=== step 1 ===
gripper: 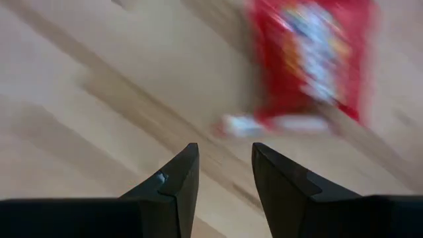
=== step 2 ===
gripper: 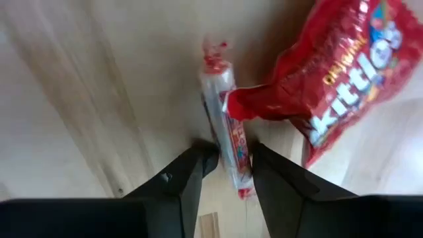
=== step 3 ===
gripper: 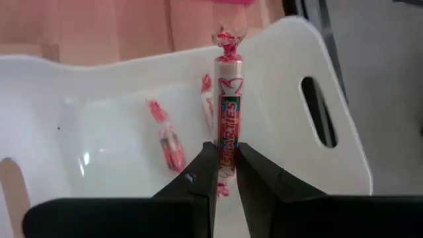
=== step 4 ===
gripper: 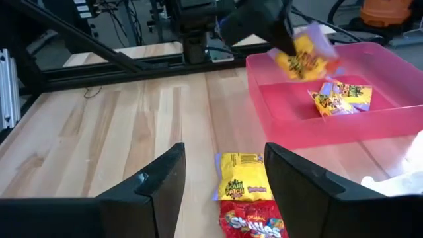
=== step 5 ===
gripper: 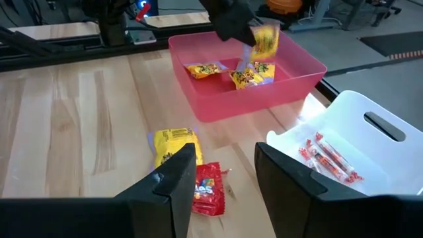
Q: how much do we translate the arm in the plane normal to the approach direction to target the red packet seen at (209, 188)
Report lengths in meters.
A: Left 0.011 m / down 0.119 m.
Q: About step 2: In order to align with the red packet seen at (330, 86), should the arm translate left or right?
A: Right.
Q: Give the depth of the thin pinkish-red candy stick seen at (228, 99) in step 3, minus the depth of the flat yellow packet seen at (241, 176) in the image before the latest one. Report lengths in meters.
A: -0.180 m.
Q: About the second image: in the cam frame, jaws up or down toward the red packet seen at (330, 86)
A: Up.
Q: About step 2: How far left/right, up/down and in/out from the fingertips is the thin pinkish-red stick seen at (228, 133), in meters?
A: Left 0.003 m / up 0.020 m / back 0.018 m.
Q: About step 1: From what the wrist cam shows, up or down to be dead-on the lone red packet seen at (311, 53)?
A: Up.
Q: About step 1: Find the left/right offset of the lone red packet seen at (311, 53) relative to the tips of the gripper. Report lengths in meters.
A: Right 0.044 m.
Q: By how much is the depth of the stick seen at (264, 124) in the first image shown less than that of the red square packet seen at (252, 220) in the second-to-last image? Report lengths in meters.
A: 0.095 m.
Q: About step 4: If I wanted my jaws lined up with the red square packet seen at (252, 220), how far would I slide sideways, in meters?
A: Right 0.035 m.
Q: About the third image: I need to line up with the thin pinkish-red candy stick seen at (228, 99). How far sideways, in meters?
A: Left 0.003 m.
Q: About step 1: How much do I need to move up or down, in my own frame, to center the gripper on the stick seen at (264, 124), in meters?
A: Up 0.004 m.
